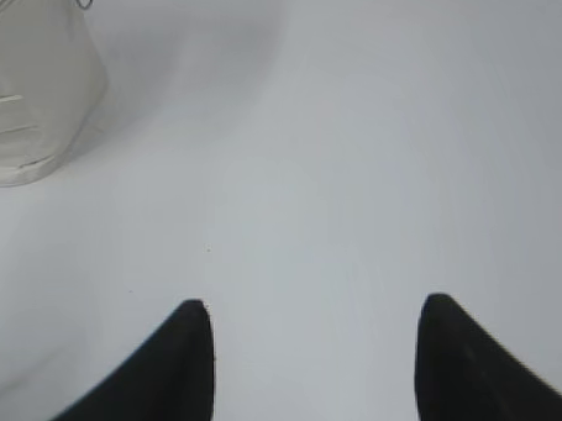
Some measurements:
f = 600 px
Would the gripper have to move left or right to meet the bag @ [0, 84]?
Left.
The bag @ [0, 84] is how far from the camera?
14.2 in.
